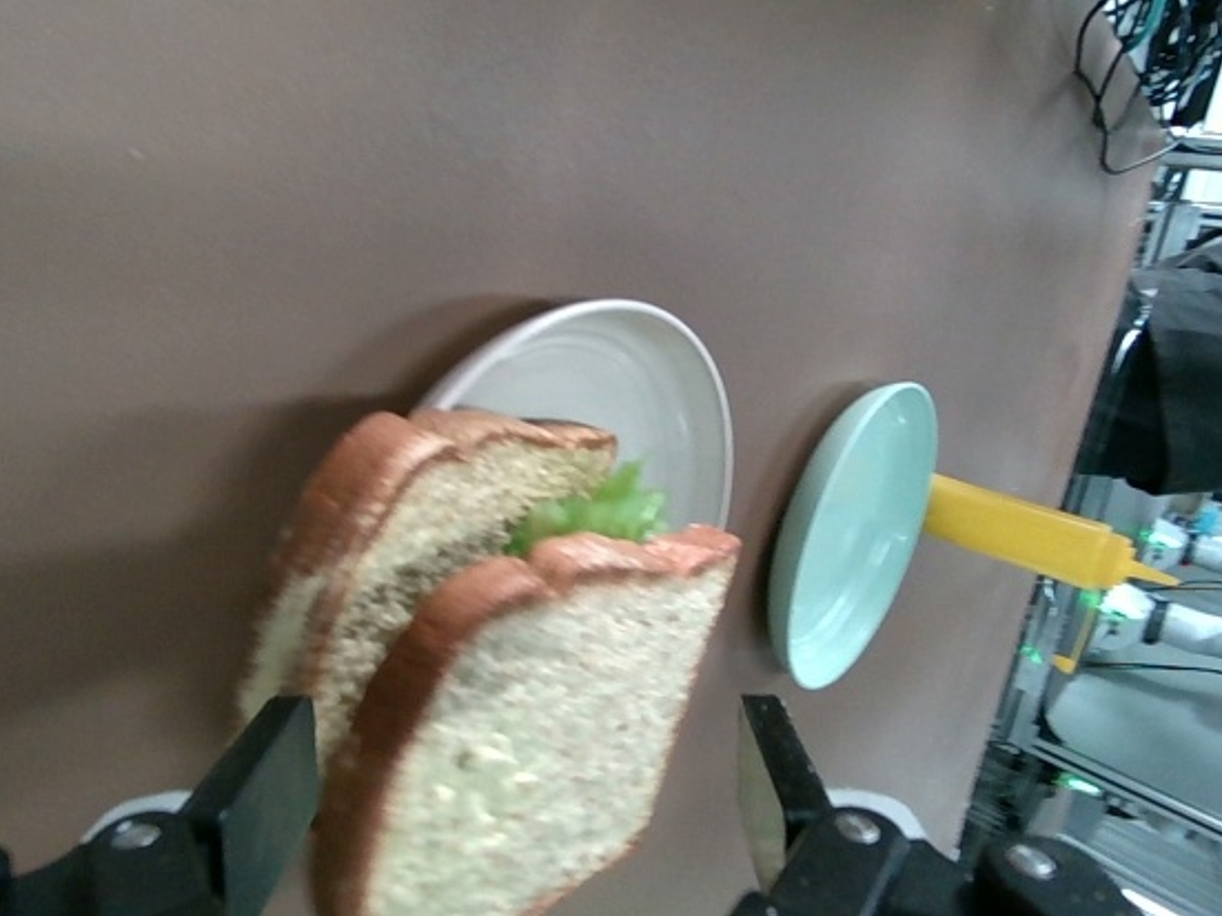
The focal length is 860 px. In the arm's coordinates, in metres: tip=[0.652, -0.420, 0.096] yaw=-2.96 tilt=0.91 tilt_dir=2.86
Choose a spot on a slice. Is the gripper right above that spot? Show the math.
Slice: at (413, 500)
Where the gripper would land: (401, 637)
Gap right in the picture ≈ 0.016 m
Gap up in the picture ≈ 0.024 m
Picture right, in the arm's axes = (cos(yaw), sin(yaw)) = (cos(-2.96), sin(-2.96)) = (-0.984, -0.181)
Picture up, in the arm's axes = (-sin(yaw), cos(yaw)) = (0.181, -0.984)
Move = gap right × picture right + gap up × picture up = 0.016 × (-0.984, -0.181) + 0.024 × (0.181, -0.984) = (-0.011, -0.027) m
Goal = tip + move = (0.652, -0.420) + (-0.011, -0.027) = (0.641, -0.447) m
Distance to move = √((-0.011)² + (-0.027)²) = 0.029 m
Lined up (within 0.02 m)? 0.029 ≥ 0.02, so no
